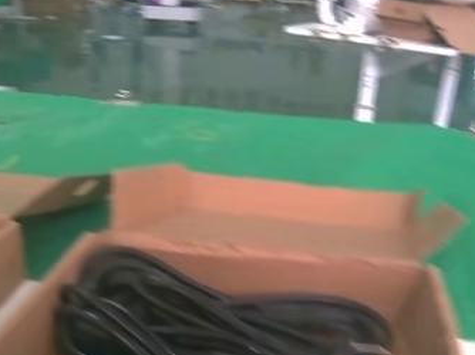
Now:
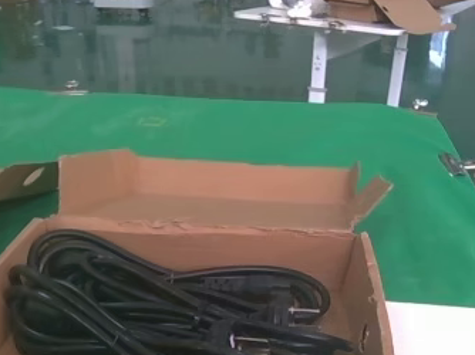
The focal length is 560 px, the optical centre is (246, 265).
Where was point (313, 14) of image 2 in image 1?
[365, 32]
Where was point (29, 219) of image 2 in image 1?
[79, 232]
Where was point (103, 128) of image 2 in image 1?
[153, 140]
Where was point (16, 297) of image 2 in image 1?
[64, 316]
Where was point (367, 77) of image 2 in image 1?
[411, 95]
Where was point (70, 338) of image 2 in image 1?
out of view
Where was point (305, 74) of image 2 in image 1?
[350, 91]
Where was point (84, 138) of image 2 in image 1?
[134, 149]
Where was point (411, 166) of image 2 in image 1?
[473, 193]
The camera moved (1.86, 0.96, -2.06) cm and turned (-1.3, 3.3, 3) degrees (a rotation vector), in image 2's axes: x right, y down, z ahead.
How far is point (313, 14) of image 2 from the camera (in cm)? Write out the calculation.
In image 1: (365, 32)
Lens distortion: small
Without the rotation = (365, 32) rotated by (1.3, -3.3, -3) degrees = (320, 14)
Disparity in x = 320 − 313 = 7 px, too small to triangulate
Depth by eye ≈ 161.0 cm
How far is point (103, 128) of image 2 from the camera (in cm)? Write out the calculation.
In image 1: (153, 140)
Lens distortion: small
Without the rotation = (153, 140) rotated by (1.3, -3.3, -3) degrees = (112, 131)
Disparity in x = 112 − 103 = 9 px, too small to triangulate
Depth by eye ≈ 76.4 cm
